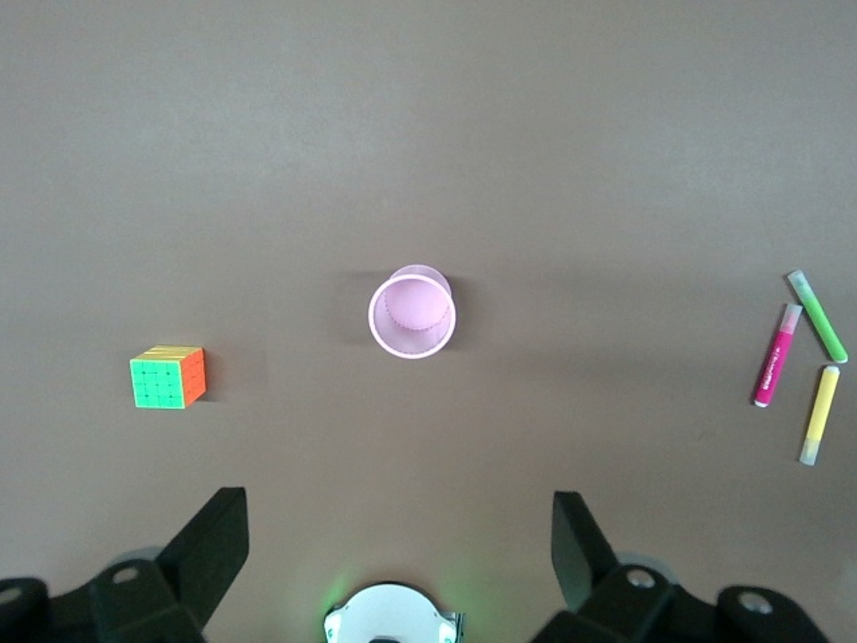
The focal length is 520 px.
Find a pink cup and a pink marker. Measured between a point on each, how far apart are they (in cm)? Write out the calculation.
Pink cup: pixel (411, 308), depth ≈ 62.9 cm
Pink marker: pixel (781, 347), depth ≈ 63.4 cm
Difference across the image ≈ 45.7 cm
Depth difference = 63.4 - 62.9 = 0.5 cm
Total distance = √(difference across the image² + depth difference²) = √(45.7² + 0.5²) = 45.7 cm
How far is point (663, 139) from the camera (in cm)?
58.0
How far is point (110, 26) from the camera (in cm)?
56.6
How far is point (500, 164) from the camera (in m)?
0.592
